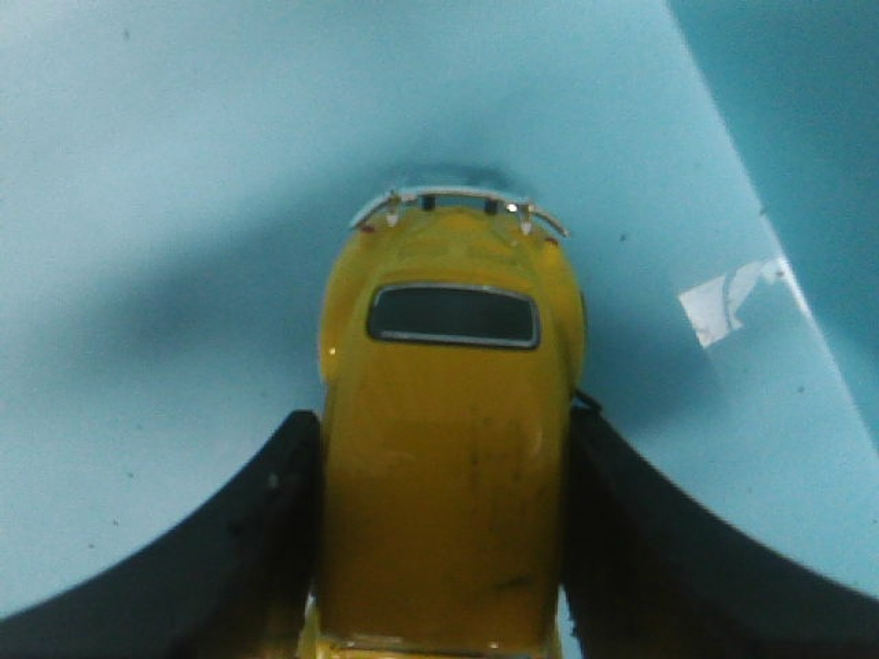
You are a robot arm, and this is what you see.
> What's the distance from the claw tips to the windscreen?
3.3 cm
